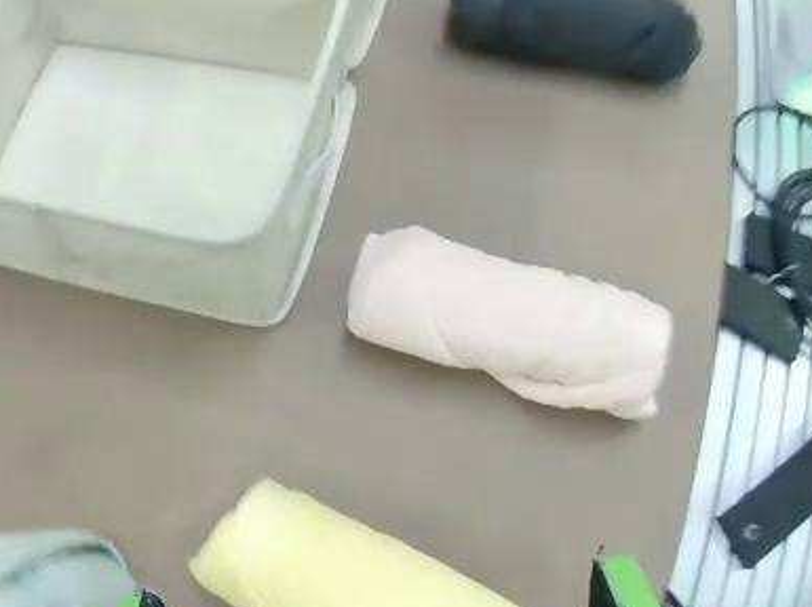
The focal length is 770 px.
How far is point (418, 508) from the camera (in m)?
0.505
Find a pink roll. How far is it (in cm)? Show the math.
Location: (570, 342)
Opposite edges: (355, 277), (664, 371)
Span in the image = √((664 - 355)² + (371 - 277)²) = 323 px
Physical span ≈ 20.7 cm
Distance = focal length · physical span / span in the image = 770 · 20.7 / 323 = 49.3 cm
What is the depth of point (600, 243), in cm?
54.3
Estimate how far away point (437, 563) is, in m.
0.452
